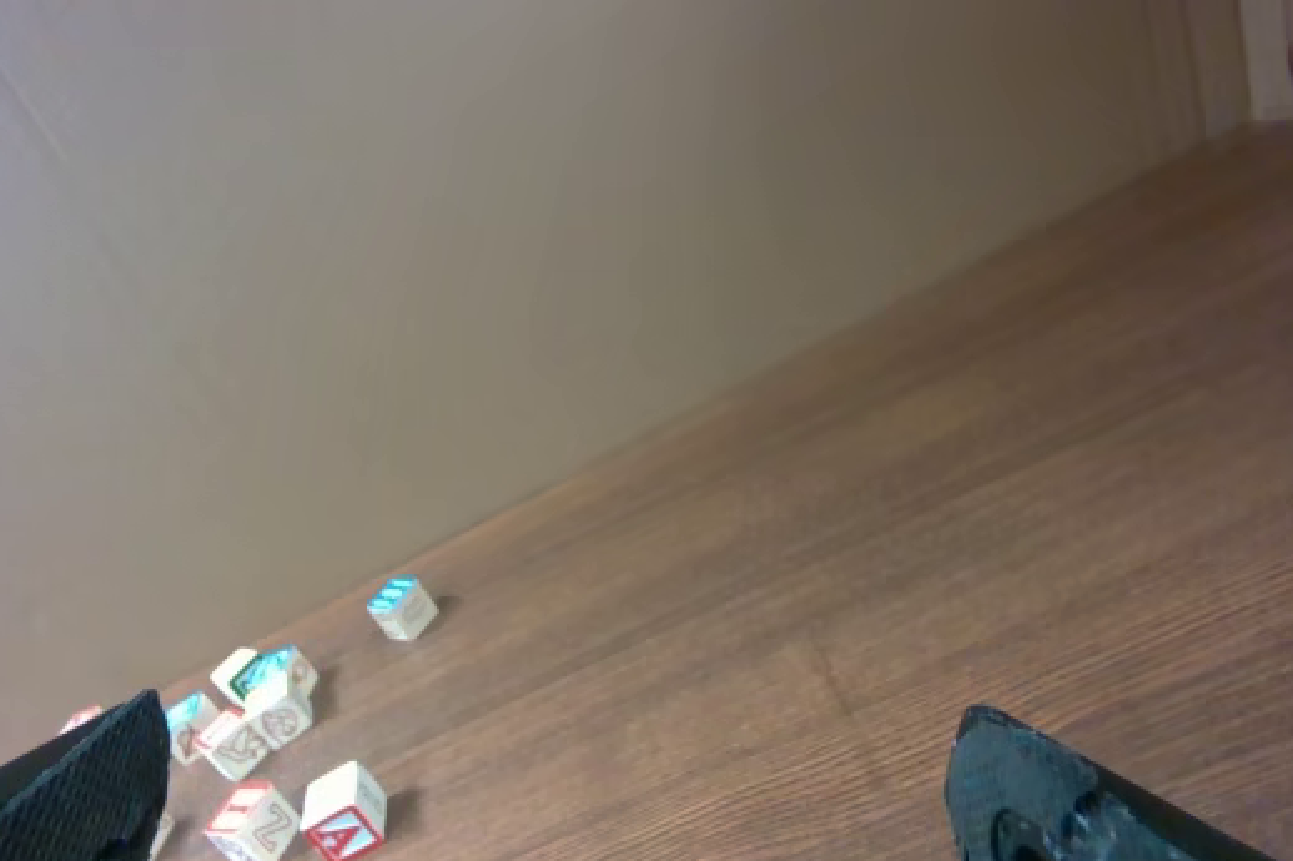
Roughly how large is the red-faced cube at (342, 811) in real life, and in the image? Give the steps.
True size ~ 4.2 cm
Edge pixels: (320, 777), (368, 850)
Apparent size = sqrt((368 - 320)**2 + (850 - 777)**2) = 87 px
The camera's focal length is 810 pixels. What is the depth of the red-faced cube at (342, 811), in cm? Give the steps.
Depth = focal length * true size / apparent size = 810 * 4.2 / 87 = 39.1 cm
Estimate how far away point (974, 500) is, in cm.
38.7
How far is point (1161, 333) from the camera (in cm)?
42.6
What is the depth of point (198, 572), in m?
0.652
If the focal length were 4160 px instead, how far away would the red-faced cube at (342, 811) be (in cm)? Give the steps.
Depth = focal length * true size / apparent size = 4160 * 4.2 / 87 = 200.8 cm
